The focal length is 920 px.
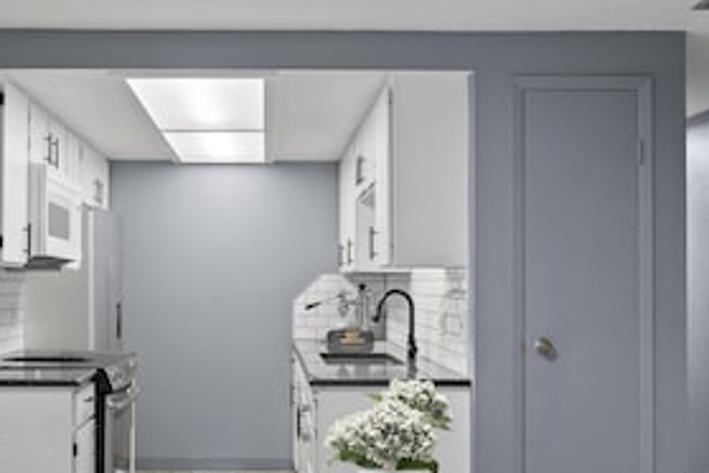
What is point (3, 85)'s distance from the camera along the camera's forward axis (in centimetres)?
424

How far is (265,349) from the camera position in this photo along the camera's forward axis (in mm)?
6980

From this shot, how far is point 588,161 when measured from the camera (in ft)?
13.9

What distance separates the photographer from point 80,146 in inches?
234

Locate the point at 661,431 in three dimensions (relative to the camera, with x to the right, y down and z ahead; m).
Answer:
(1.35, 0.87, 4.16)

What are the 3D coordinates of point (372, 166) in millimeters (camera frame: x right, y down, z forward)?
(84, -358, 4973)

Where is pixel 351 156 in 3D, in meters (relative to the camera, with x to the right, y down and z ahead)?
(-0.03, -0.51, 6.17)

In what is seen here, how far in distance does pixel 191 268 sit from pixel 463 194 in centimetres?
325

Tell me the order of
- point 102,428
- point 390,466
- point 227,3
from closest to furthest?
point 390,466, point 227,3, point 102,428

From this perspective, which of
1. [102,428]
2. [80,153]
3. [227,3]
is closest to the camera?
[227,3]

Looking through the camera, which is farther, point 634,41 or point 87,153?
point 87,153

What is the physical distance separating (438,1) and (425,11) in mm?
136

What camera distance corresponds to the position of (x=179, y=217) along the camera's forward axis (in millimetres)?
7048

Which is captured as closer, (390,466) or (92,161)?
(390,466)

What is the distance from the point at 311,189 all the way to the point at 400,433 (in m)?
5.41

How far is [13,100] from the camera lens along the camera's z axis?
14.4 ft

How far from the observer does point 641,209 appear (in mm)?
4244

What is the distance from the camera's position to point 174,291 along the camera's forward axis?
22.9 ft

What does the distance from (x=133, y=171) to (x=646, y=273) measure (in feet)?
13.6

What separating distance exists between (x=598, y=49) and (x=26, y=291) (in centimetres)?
351

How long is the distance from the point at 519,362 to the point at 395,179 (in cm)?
100

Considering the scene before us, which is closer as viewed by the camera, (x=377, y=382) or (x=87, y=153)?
(x=377, y=382)

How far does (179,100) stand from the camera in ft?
15.9
